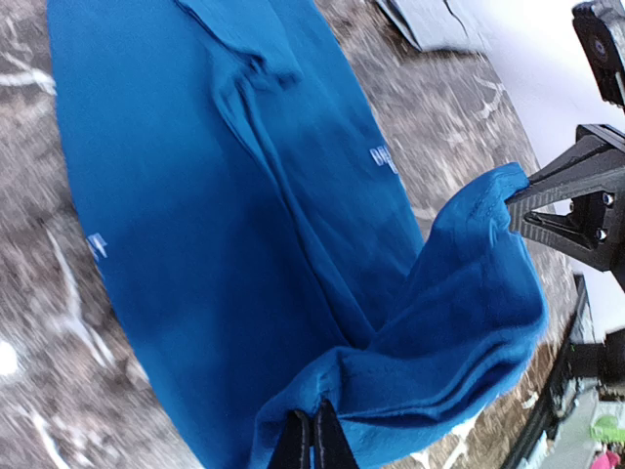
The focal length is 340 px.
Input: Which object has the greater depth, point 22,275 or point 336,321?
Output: point 336,321
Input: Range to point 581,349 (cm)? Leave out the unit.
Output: 37.6
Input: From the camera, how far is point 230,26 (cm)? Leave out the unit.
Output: 19.3
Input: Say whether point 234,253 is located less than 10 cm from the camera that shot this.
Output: no
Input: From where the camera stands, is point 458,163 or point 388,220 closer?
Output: point 388,220
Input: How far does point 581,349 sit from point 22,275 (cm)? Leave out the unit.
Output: 64.3
